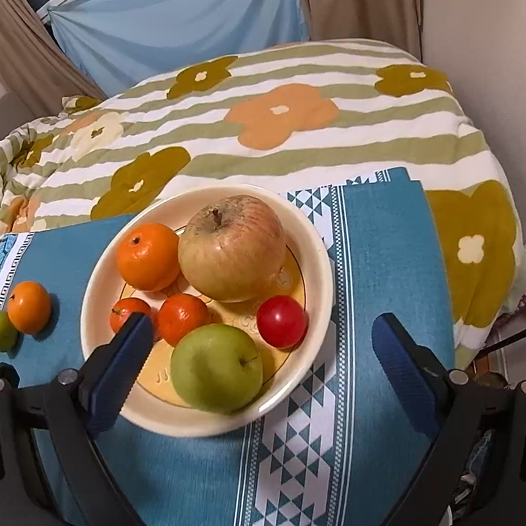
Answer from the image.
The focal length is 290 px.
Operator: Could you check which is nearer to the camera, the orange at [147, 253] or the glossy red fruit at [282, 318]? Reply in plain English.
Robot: The nearer to the camera, of the orange at [147, 253] and the glossy red fruit at [282, 318], is the glossy red fruit.
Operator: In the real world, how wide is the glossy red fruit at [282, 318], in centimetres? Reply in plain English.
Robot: The glossy red fruit at [282, 318] has a width of 3.3 cm.
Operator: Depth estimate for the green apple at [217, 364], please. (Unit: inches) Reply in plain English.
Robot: The green apple at [217, 364] lies at roughly 5.4 in from the camera.
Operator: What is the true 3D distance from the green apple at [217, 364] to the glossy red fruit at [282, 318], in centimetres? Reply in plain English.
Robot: distance from the green apple at [217, 364] to the glossy red fruit at [282, 318] is roughly 4.8 cm
